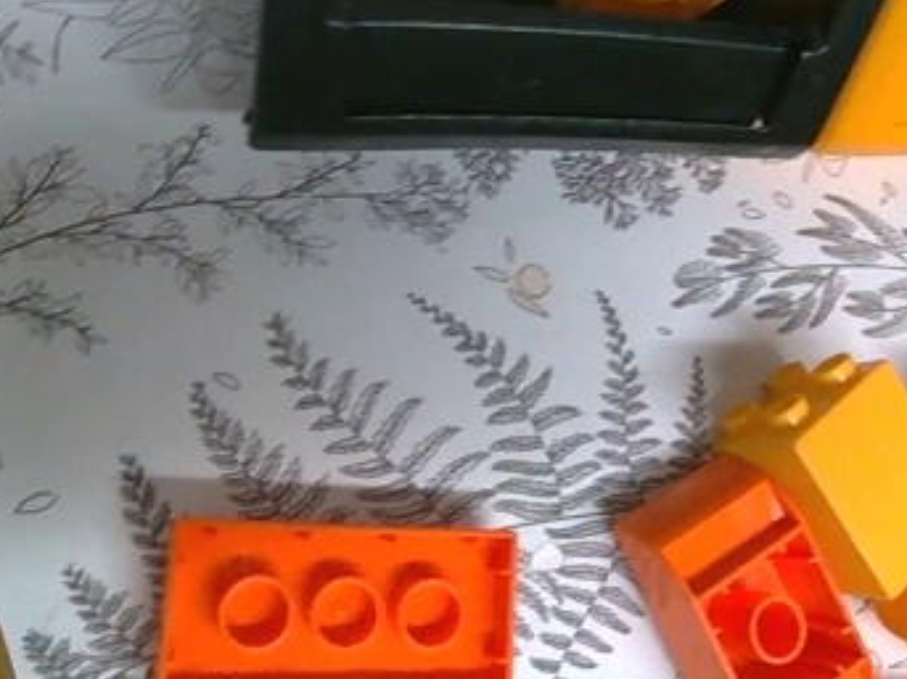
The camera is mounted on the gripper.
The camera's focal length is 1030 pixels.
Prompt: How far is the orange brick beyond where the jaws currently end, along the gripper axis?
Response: About 69mm.

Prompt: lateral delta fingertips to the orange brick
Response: Left: 31mm.

